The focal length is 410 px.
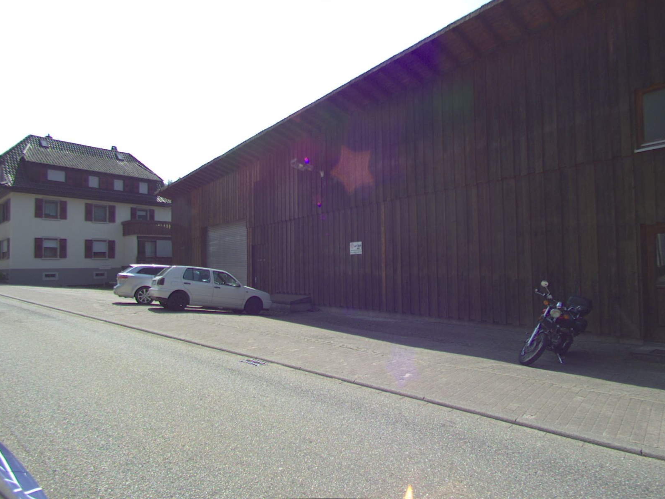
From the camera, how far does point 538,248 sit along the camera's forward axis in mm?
8973

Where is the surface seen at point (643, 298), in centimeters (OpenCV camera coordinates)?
(558, 86, 750)

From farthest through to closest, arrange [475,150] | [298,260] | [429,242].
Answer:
[298,260] > [429,242] > [475,150]

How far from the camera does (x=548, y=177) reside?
8.84 m

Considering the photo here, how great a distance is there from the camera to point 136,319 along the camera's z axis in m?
10.7

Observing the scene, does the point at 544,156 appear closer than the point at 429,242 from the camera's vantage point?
Yes

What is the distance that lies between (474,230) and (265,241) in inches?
419

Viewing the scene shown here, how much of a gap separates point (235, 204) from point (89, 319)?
35.6ft

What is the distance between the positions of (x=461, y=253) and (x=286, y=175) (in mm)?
8834

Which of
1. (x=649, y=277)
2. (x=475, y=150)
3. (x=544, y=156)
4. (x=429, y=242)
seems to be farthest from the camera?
(x=429, y=242)

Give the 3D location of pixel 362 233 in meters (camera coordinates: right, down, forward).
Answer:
(0.96, -0.49, 13.39)

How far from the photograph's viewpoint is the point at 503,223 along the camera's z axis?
9.56 m

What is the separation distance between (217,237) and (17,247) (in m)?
18.2

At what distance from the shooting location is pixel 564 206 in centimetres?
858

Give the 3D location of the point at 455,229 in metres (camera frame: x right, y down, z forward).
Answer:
(3.15, -0.49, 10.60)

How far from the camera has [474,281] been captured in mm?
10175

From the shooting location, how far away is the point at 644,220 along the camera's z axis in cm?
753

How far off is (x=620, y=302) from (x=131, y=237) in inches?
1398

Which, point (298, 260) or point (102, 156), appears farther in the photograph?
point (102, 156)

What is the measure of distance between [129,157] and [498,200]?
40.3 meters

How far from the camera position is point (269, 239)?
18.3 metres

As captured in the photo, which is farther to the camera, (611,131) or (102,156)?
(102,156)

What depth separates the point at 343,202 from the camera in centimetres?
1411
